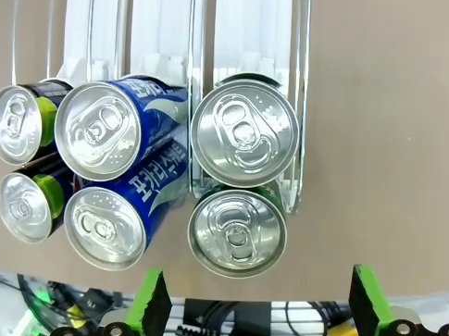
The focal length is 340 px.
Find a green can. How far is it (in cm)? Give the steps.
Pixel: (236, 225)
Edge pixels: (189, 231), (286, 228)
Apparent span = √((286 − 189)² + (231 − 228)²) = 97 px
Actual span ≈ 5.0 cm
Depth = focal length × actual span ÷ apparent span = 340 × 5.0 ÷ 97 = 17.5 cm
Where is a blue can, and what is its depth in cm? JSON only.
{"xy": [111, 123], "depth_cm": 15.4}
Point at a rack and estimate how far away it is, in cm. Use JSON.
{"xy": [154, 17], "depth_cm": 26.2}
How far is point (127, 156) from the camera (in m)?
0.158
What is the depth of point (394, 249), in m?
0.335
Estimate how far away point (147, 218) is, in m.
0.174
